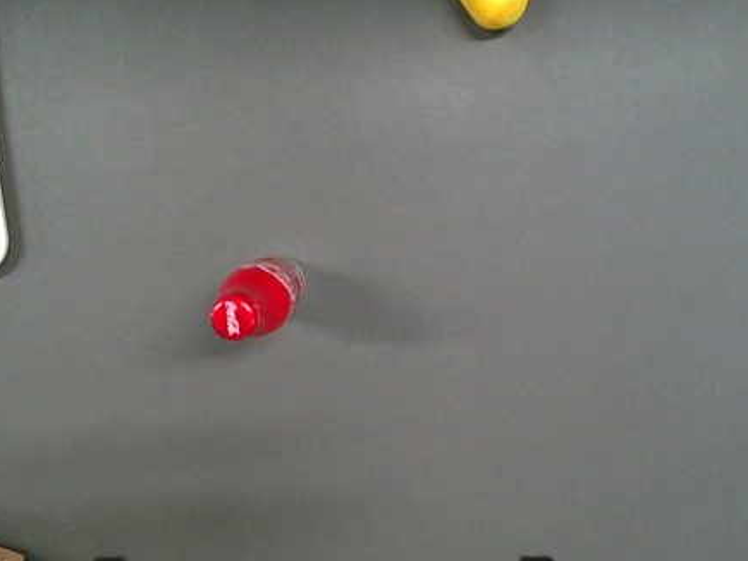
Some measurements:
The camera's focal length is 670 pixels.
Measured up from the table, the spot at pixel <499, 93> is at 0.0 inches.
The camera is 23.1 inches above the table.
